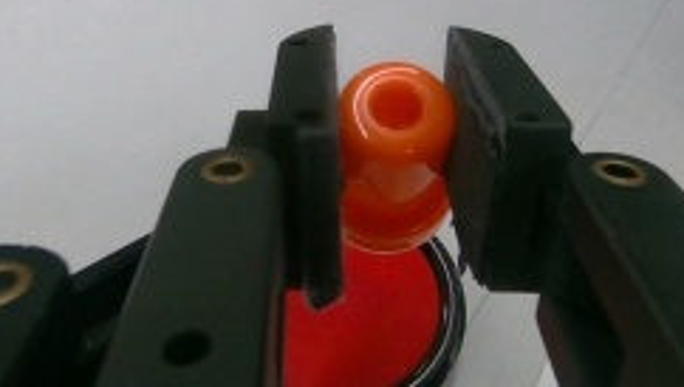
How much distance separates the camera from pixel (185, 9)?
Pixel (185, 9) sits about 0.243 metres away.
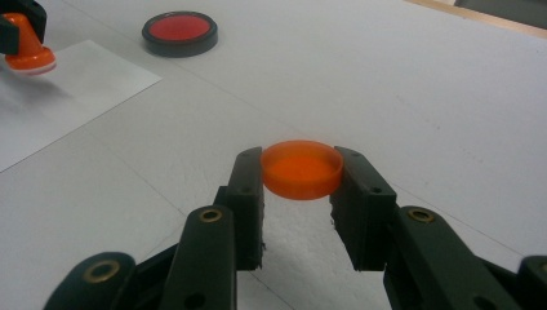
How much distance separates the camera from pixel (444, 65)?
Pixel (444, 65) sits about 0.260 metres away.
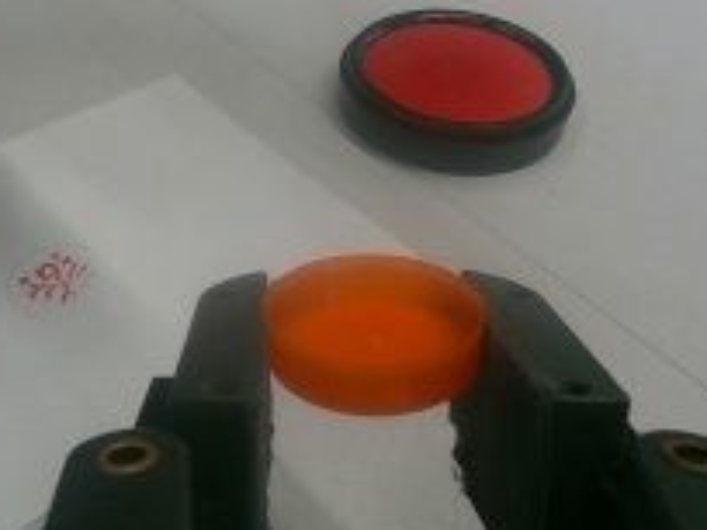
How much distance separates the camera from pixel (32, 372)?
Pixel (32, 372) sits about 0.154 metres away.
